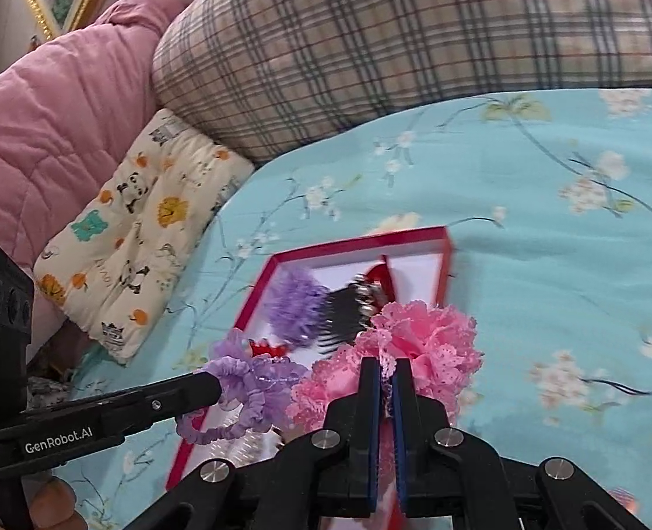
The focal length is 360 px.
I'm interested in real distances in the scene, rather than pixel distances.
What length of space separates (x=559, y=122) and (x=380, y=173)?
0.716ft

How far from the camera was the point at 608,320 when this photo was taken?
195 millimetres

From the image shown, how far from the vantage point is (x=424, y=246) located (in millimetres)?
327

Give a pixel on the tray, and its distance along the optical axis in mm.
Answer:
(447,254), 295 mm

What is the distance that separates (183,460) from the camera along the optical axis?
283 millimetres

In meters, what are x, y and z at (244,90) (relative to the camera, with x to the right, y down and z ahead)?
(-0.145, -0.291, 0.546)

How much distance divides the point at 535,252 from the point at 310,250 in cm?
23.1

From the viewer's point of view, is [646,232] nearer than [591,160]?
Yes

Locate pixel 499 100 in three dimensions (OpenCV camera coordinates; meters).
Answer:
(0.195, -0.196, 0.352)

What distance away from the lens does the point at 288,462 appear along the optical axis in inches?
2.76

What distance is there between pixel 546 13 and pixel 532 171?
0.665ft

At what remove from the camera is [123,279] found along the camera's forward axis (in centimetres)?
53.7

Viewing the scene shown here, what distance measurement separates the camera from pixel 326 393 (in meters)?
0.135

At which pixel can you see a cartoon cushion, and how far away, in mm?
(141, 225), 594 mm

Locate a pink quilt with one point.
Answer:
(13, 154)

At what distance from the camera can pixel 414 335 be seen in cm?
13.7

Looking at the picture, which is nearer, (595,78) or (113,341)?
(595,78)

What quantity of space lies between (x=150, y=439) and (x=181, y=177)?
0.451 metres

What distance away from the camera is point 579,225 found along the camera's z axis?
250 mm

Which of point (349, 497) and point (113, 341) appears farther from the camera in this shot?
point (113, 341)

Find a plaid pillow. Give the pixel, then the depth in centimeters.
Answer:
[491,3], 29.6 centimeters

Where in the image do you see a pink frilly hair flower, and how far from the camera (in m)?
(427, 341), 0.134 m
